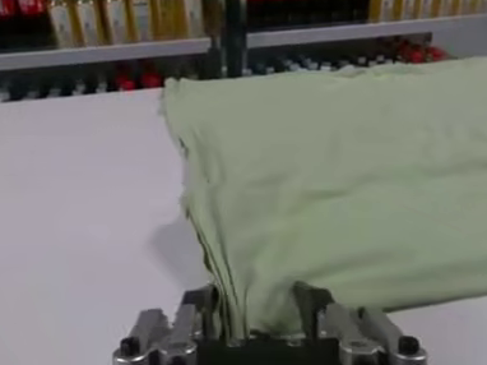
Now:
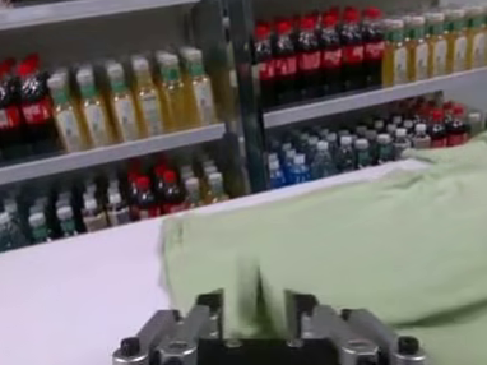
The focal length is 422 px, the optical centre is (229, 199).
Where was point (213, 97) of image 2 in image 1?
[202, 11]
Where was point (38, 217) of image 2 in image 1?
hidden
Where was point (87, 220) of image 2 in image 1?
hidden
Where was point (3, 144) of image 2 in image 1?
out of view
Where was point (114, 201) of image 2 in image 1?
hidden
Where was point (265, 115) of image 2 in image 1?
[250, 35]
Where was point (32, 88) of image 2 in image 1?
out of view
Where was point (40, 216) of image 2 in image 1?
hidden
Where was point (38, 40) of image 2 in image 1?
out of view
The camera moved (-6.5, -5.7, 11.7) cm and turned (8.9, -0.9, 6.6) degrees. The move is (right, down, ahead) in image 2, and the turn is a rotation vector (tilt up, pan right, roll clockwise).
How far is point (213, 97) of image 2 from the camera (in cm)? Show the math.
Same point in image 1: (202, 11)
Lens distortion: small
With the camera's turn undone = (202, 11) rotated by (-8.9, 0.9, -6.6) degrees = (193, 89)
Parallax in x = 193 - 213 = -20 px
Pixels from centre = 193 - 229 = -36 px
Depth = (focal length * move right - pixels from centre * move ahead) / parallax = (422 * (-6.5) - (-36) * 11.7) / (-20) = (-2743 - (-421.2)) / (-20) = -2321.8 / (-20) = 116.1 cm
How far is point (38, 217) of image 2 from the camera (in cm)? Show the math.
Same point in image 1: hidden, so can't triangulate
Depth: about 112.6 cm
